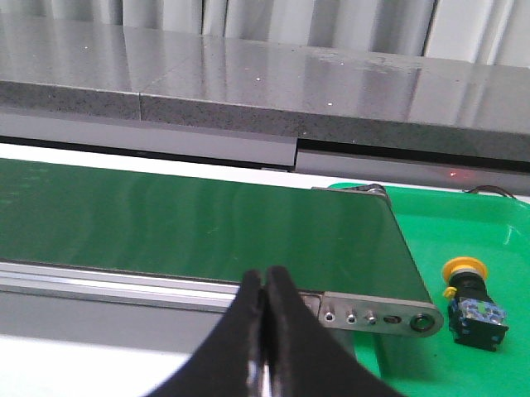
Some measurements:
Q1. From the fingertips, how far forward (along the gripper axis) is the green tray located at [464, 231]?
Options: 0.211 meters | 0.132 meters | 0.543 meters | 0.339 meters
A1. 0.339 meters

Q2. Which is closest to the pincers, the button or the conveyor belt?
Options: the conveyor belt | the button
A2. the conveyor belt

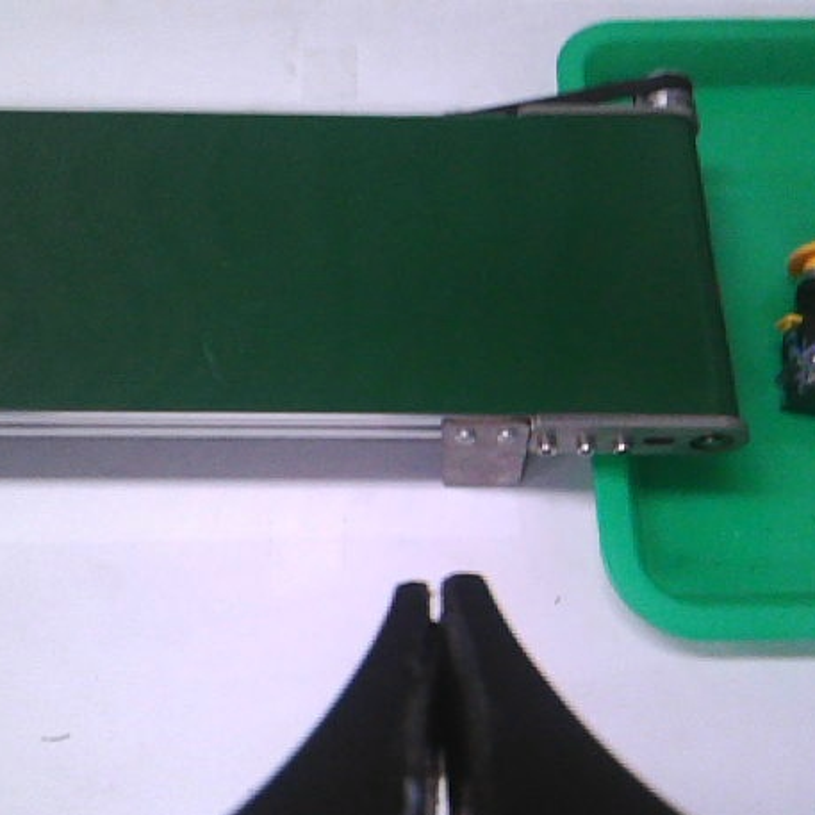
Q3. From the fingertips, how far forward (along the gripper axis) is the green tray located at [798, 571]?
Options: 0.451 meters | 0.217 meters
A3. 0.217 meters

